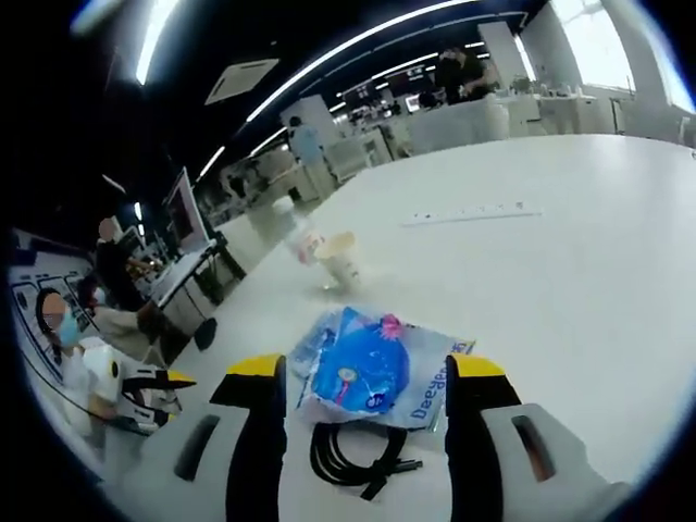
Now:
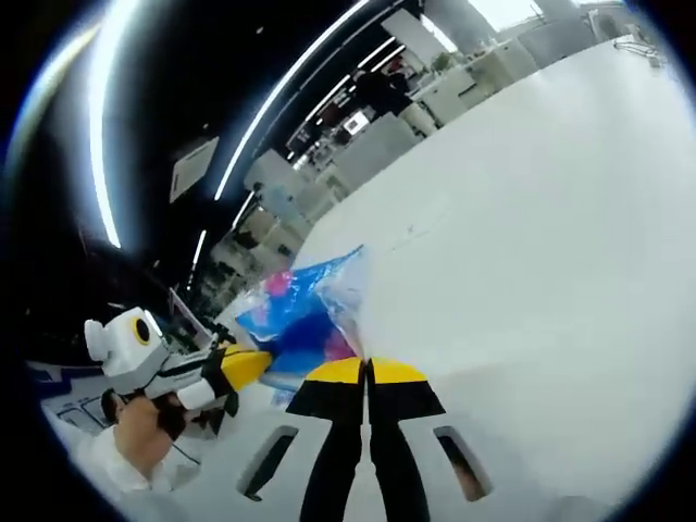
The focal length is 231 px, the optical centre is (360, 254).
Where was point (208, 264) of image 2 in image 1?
[211, 182]
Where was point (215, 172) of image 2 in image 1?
[260, 93]
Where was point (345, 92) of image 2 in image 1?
[421, 69]
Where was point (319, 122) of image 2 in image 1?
[382, 85]
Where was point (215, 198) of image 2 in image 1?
[248, 119]
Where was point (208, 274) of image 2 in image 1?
[208, 191]
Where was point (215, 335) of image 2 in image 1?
[214, 241]
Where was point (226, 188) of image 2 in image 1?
[262, 114]
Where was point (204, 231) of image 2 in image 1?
[223, 147]
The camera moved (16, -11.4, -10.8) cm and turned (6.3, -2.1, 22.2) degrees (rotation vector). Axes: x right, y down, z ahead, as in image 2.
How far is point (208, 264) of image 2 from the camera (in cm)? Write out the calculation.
In image 1: (211, 182)
Lens distortion: too large to triangulate
Depth ≈ 474.9 cm
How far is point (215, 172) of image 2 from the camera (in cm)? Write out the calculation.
In image 1: (260, 93)
Lens distortion: too large to triangulate
Depth ≈ 369.3 cm
